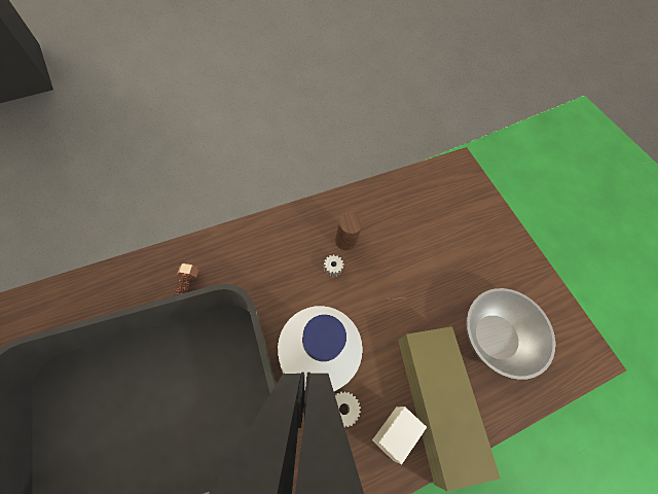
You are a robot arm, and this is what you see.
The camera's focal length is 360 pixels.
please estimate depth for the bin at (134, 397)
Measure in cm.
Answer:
About 34 centimetres.
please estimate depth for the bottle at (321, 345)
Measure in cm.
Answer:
About 24 centimetres.
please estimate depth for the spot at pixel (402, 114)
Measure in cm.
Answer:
About 145 centimetres.
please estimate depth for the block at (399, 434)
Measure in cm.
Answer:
About 32 centimetres.
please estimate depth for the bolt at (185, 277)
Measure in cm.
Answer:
About 39 centimetres.
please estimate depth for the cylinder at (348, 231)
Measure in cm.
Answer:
About 39 centimetres.
